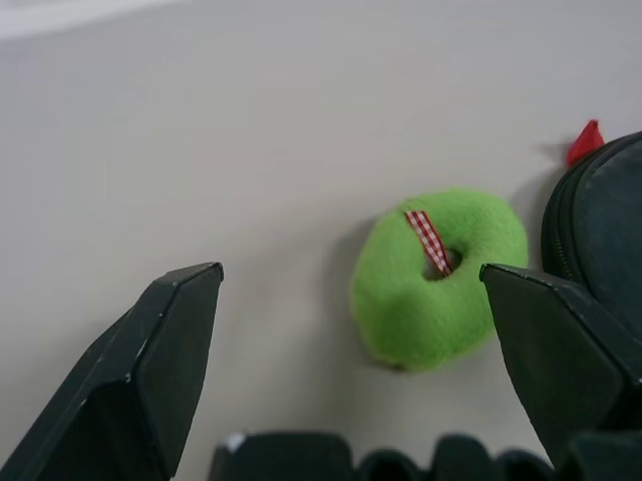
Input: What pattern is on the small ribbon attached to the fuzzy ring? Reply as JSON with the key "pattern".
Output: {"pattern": "checked"}
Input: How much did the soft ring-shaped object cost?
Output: The photo can't tell us what it cost.
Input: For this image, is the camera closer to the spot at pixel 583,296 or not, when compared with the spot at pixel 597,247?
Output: Yes
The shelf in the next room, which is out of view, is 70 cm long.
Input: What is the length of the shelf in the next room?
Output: The shelf in the next room is 70 cm long.
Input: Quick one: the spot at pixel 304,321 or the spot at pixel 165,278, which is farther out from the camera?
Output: The spot at pixel 304,321
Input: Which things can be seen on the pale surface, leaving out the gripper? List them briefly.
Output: Green plush ring, dark zippered case, red pointed object
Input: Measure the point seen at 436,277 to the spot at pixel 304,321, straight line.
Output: 1.8 in
